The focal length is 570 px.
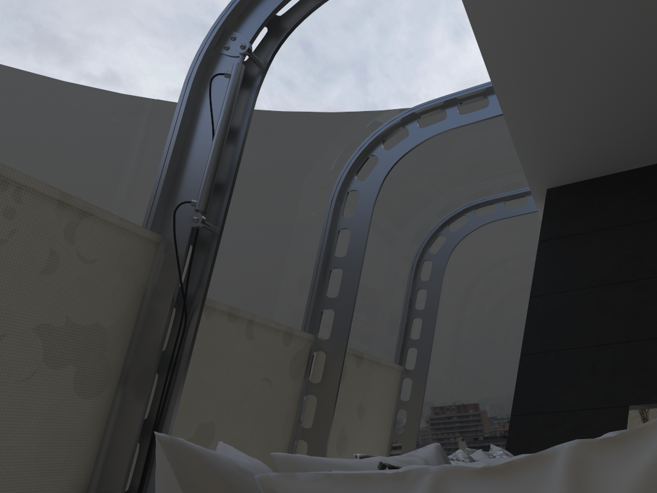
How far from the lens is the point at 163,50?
2.62 m

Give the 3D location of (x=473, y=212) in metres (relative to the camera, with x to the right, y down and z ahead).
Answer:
(1.45, -0.34, 5.69)

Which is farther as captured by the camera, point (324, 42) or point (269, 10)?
point (324, 42)

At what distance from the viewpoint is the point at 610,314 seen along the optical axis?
4.18 metres

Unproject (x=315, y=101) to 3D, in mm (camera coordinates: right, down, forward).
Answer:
(-83, -915, 3583)

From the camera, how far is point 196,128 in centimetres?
274

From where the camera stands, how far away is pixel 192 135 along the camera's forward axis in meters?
2.73

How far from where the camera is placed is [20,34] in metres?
2.03

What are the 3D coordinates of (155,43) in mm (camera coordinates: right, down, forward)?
(-782, -915, 2572)

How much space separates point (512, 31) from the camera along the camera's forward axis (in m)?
2.89

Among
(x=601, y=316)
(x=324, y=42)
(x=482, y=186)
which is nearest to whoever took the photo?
(x=324, y=42)

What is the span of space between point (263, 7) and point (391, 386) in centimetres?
364

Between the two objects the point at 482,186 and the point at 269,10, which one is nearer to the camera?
the point at 269,10

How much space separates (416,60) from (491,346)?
2860mm

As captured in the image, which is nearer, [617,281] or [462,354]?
[617,281]

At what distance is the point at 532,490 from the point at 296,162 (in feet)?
10.5

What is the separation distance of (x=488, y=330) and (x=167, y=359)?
3.60 m

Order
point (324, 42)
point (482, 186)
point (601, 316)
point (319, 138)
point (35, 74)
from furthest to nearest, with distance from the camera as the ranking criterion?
point (482, 186)
point (601, 316)
point (319, 138)
point (324, 42)
point (35, 74)

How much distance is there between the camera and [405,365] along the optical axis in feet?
18.2

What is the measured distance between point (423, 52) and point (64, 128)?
7.25ft

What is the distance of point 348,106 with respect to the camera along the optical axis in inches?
149

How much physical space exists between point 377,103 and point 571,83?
4.04 ft

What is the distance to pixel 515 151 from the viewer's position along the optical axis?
15.6ft
